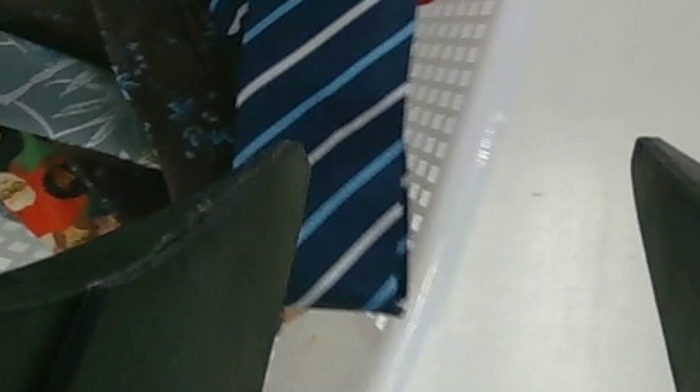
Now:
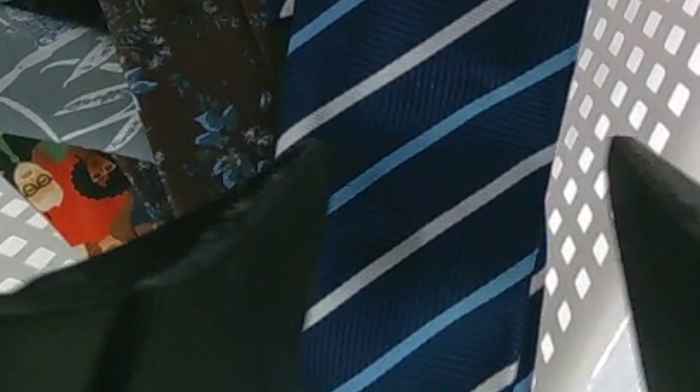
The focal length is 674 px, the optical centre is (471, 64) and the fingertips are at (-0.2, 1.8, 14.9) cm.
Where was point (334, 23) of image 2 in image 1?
[273, 24]
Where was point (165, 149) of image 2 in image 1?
[150, 121]
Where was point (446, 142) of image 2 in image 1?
[347, 82]
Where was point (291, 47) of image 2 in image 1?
[244, 41]
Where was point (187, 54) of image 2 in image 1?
[159, 66]
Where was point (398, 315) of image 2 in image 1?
[314, 193]
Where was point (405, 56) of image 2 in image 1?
[319, 36]
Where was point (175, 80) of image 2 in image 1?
[152, 82]
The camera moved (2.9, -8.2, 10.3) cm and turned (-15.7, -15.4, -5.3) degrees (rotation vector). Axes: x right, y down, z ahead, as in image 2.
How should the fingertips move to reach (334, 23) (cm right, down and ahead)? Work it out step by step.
In image 1: (273, 24)
Lens distortion: small
Without the rotation = (273, 24) rotated by (15.7, 15.4, 5.3) degrees = (468, -175)
Shift in y = -175 - 23 = -198 px
Pixels from centre = -175 - 64 = -239 px
Depth = (focal length · move down - pixels from centre · move ahead) / shift = (674 · (-8.2) - (-239) · 10.3) / (-198) = (-5526.8 - (-2461.7)) / (-198) = -3065.1 / (-198) = 15.5 cm
Right of the camera = (x - centre x) · depth / focal length = (334 - 471) · 15.5 / 674 = -3.2 cm
Down from the camera = (y - centre y) · depth / focal length = (23 - 64) · 15.5 / 674 = -0.9 cm
From the fingertips = (right, down, depth) - fingertips = (-3.2, -0.9, 15.5) - (-0.2, 1.8, 14.9) = (-3.0, -2.7, 0.6) cm
If I closed now, would that point be between the fingertips? no
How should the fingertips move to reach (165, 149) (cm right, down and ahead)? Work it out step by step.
In image 1: (150, 121)
Lens distortion: small
Without the rotation = (150, 121) rotated by (15.7, 15.4, 5.3) degrees = (353, -83)
Shift in y = -83 - 149 = -232 px
Pixels from centre = -83 - 64 = -147 px
Depth = (focal length · move down - pixels from centre · move ahead) / shift = (674 · (-8.2) - (-147) · 10.3) / (-232) = (-5526.8 - (-1514.1)) / (-232) = -4012.7 / (-232) = 17.3 cm
Right of the camera = (x - centre x) · depth / focal length = (165 - 471) · 17.3 / 674 = -7.9 cm
Down from the camera = (y - centre y) · depth / focal length = (149 - 64) · 17.3 / 674 = 2.2 cm
From the fingertips = (right, down, depth) - fingertips = (-7.9, 2.2, 17.3) - (-0.2, 1.8, 14.9) = (-7.7, 0.4, 2.4) cm
If I closed now, would that point be between the fingertips? no
